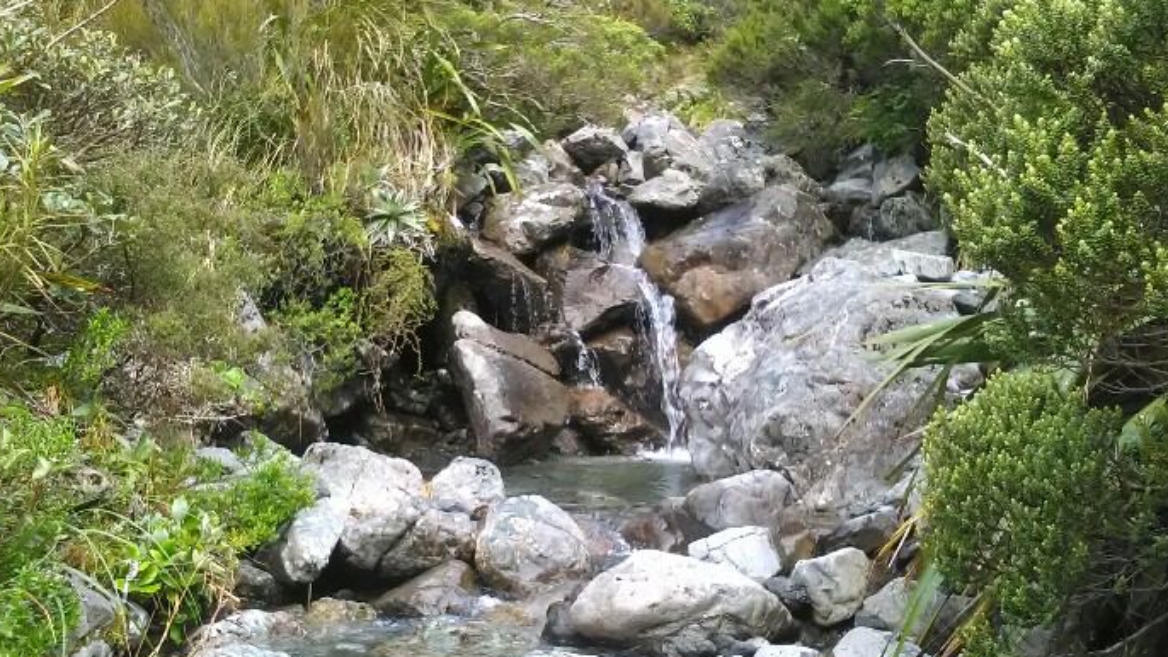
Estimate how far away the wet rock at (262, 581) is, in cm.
637.5
